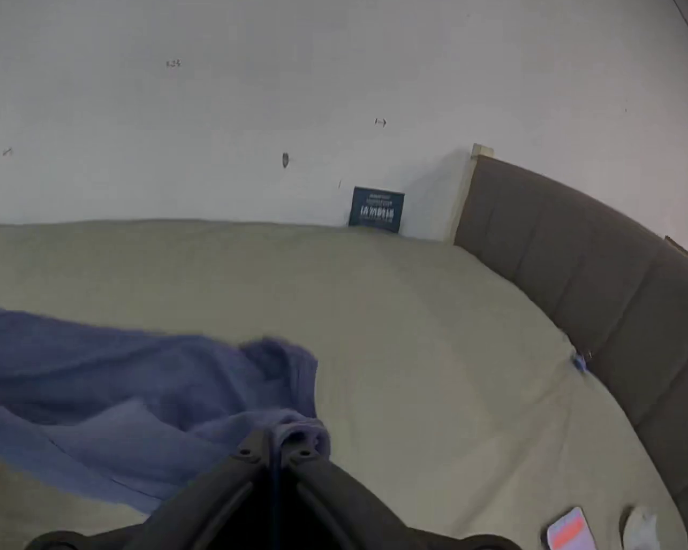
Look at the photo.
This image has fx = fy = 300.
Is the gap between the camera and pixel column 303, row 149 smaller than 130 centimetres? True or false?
true
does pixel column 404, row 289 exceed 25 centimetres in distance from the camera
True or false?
true
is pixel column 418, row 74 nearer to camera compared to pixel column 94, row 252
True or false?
false
